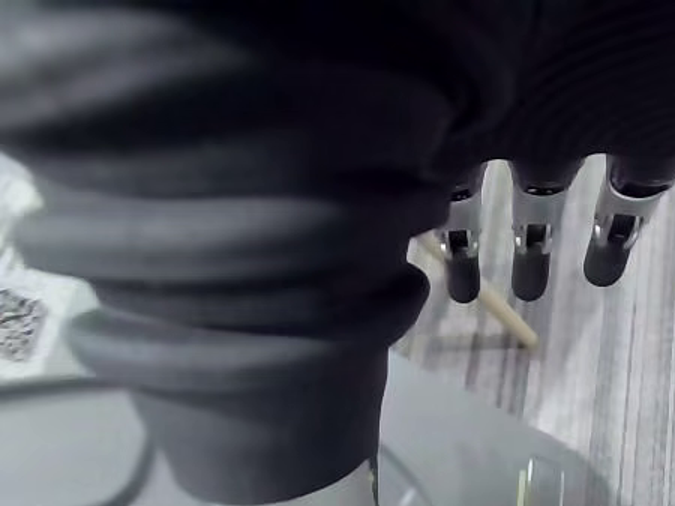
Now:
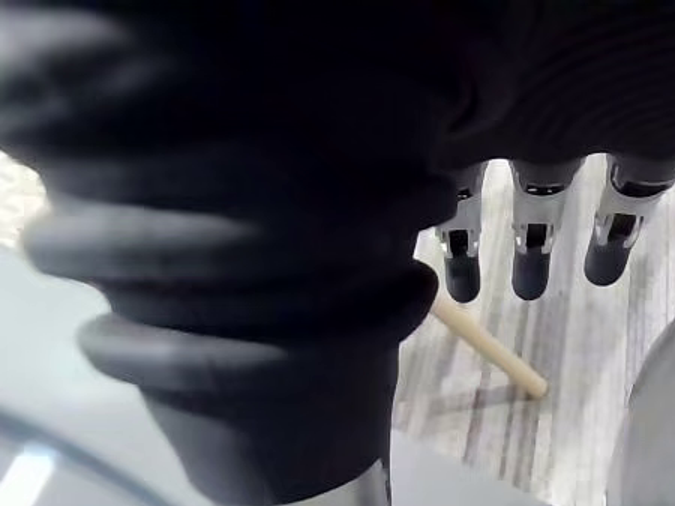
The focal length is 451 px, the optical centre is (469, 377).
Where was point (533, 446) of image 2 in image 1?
[524, 385]
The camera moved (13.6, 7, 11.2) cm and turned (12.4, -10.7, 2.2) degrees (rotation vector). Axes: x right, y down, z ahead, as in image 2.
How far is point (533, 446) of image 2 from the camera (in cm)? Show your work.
In image 1: (524, 385)
Lens distortion: small
Without the rotation = (524, 385) rotated by (-12.4, 10.7, -2.2) degrees = (618, 483)
Shift in x = 618 - 533 = 85 px
Pixels from centre = 618 - 469 = 149 px
Depth = (focal length * move right - pixels from centre * move ahead) / shift = (451 * 13.6 - 149 * 11.2) / 85 = (6133.6 - 1668.8) / 85 = 4464.8 / 85 = 52.5 cm
